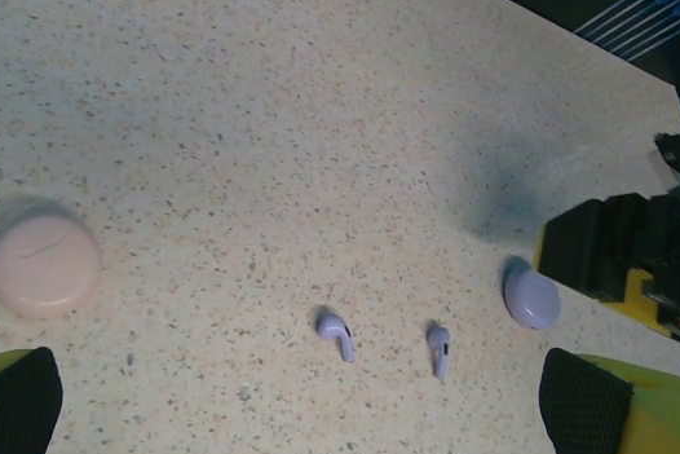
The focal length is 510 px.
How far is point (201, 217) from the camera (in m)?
0.295
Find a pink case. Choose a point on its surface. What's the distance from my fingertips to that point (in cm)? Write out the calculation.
Where the fingertips would meet: pixel (300, 378), depth ≈ 9.3 cm
Pink case: pixel (43, 260), depth ≈ 22.9 cm
Forward = object depth - fingertip depth = 22.9 - 9.3 = 13.6 cm
Right of the fingertips ≈ -11.6 cm
Down from the fingertips ≈ -0.3 cm
Straight-line distance = √(forward² + right² + down²) = √(13.6² + (-11.6)² + (-0.3)²) = 17.9 cm
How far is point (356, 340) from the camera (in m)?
0.317
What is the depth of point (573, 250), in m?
0.312
